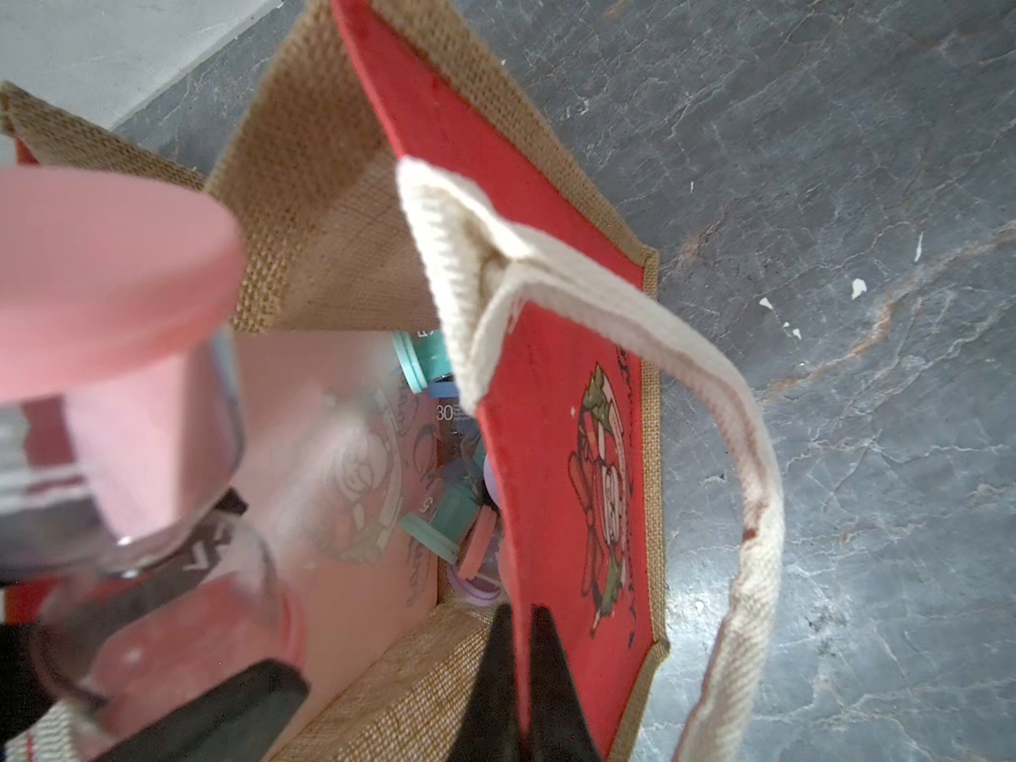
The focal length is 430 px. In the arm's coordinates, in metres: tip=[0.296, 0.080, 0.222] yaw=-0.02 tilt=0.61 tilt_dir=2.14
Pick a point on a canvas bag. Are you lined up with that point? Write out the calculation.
Canvas bag: pixel (305, 178)
Spot straight below the gripper: (610, 524)
Offset right in the picture ~ -0.048 m
Offset up in the picture ~ 0.092 m
Picture right, in the arm's axes = (cos(yaw), sin(yaw)) = (cos(-0.02), sin(-0.02)) = (1.000, -0.020)
Picture up, in the arm's axes = (-sin(yaw), cos(yaw)) = (0.020, 1.000)
Move = offset right * picture right + offset up * picture up = -0.048 * (1.000, -0.020) + 0.092 * (0.020, 1.000) = (-0.046, 0.093) m
Target = tip + move = (0.296, 0.080) + (-0.046, 0.093) = (0.250, 0.173) m
Length of the move = sqrt((-0.046)**2 + 0.093**2) = 0.104 m
Lined up (within 0.02 m)? 0.104 >= 0.02, so no
